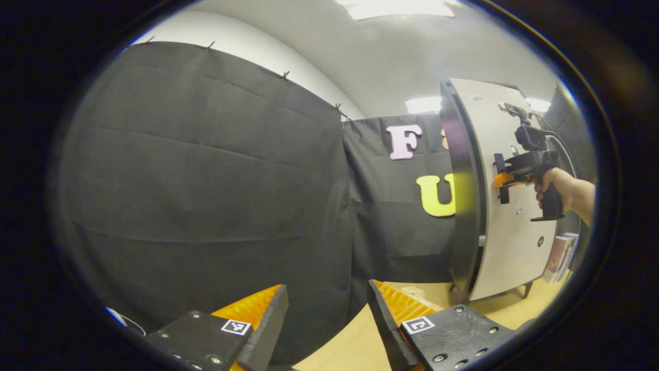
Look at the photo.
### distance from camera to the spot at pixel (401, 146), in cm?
About 139.3 centimeters.

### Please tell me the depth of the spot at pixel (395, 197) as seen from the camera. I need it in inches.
Roughly 49.0 inches from the viewpoint.

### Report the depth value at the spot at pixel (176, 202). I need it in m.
The camera is 0.482 meters from the spot at pixel (176, 202).

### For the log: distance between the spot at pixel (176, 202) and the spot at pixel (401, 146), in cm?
153.7 centimeters or so.

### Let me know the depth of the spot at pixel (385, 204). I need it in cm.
I'd estimate 121.4 centimeters.

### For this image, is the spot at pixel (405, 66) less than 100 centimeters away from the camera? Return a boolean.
False

